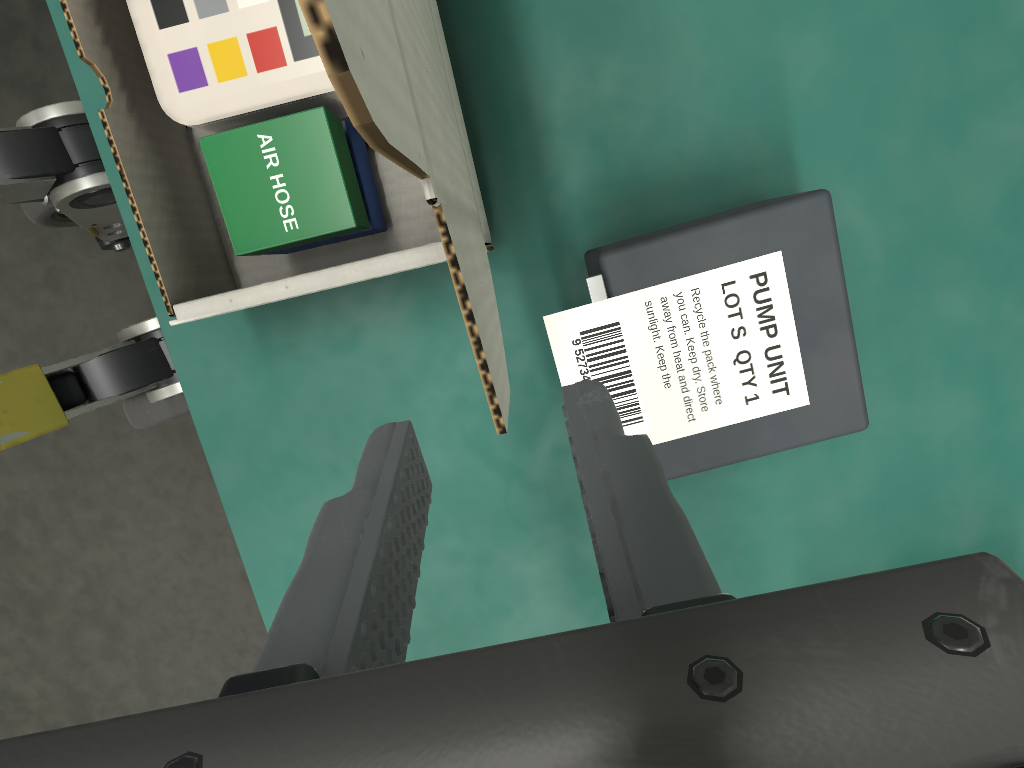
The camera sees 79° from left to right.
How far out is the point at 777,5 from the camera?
13.16 inches

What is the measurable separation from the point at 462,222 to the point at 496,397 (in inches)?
2.22

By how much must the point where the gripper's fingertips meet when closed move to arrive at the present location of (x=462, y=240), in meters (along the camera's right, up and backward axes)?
(-0.010, 0.054, -0.024)

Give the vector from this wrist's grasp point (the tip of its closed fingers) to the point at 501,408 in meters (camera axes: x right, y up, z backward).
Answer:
(0.001, 0.006, -0.030)

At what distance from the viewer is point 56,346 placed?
3.932 feet

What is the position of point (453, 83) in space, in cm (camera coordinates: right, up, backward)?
(-3.0, 15.4, -31.9)

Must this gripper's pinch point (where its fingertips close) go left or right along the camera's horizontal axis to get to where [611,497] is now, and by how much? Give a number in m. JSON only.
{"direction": "right", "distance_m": 0.021}

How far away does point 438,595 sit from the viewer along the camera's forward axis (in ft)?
1.354

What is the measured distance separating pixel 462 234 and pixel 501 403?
5.1 cm

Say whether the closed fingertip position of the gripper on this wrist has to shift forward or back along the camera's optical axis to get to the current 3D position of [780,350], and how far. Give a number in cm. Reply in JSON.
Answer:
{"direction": "forward", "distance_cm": 14.6}

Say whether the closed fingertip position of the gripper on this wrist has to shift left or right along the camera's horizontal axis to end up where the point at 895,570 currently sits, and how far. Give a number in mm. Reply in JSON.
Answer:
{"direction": "right", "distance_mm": 42}

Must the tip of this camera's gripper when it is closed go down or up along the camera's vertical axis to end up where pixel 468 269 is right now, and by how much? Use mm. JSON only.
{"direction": "up", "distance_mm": 45}

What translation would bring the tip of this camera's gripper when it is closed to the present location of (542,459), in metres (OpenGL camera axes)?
(0.023, -0.034, -0.239)

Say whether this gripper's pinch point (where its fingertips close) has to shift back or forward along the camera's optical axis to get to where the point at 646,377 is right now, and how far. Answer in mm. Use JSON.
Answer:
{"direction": "forward", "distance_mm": 150}

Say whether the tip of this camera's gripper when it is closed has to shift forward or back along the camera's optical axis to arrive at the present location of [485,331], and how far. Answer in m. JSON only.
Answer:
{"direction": "forward", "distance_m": 0.034}

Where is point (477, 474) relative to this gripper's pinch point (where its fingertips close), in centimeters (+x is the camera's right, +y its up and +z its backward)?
(-1.8, -4.4, -24.2)

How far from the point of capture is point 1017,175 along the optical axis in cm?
35.1

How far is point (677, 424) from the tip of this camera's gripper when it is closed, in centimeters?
17.7

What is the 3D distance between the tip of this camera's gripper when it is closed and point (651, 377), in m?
0.167

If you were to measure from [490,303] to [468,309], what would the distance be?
7.2 cm
